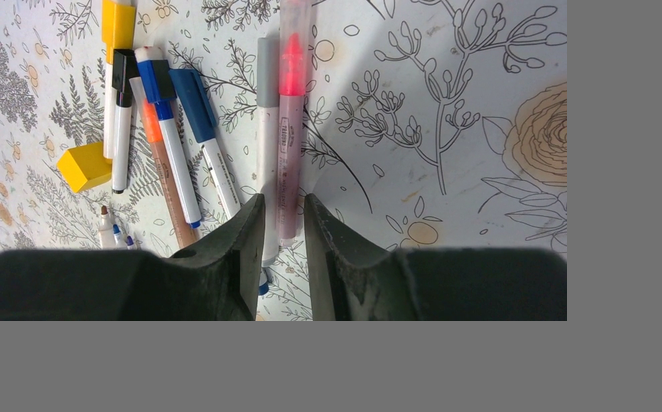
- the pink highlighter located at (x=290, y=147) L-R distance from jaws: right: 0.3 cm
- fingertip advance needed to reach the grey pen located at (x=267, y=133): 2.3 cm
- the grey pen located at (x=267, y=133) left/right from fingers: left: 0.9 cm
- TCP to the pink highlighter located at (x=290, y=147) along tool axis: 1.6 cm
